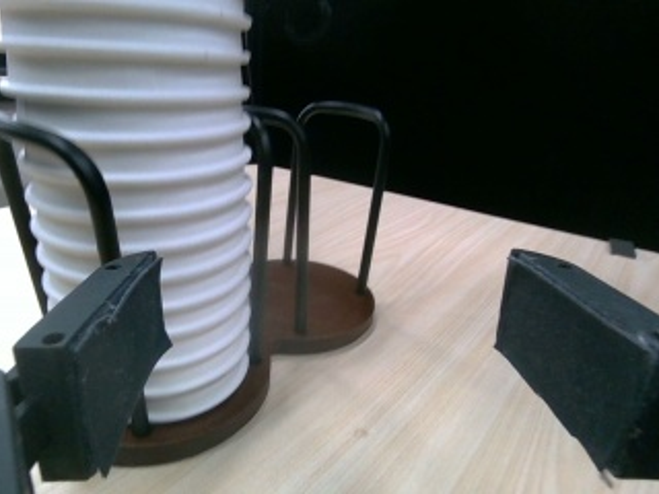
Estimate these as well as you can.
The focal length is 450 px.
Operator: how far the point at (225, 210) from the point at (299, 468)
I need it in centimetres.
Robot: approx. 10.8 centimetres
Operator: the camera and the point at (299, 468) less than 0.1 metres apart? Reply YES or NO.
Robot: NO
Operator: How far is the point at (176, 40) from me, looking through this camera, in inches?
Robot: approx. 5.2 inches
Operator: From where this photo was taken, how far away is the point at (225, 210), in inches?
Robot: approx. 6.6 inches
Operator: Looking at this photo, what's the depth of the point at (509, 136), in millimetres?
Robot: approx. 796 millimetres
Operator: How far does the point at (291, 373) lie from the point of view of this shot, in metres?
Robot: approx. 0.235 metres
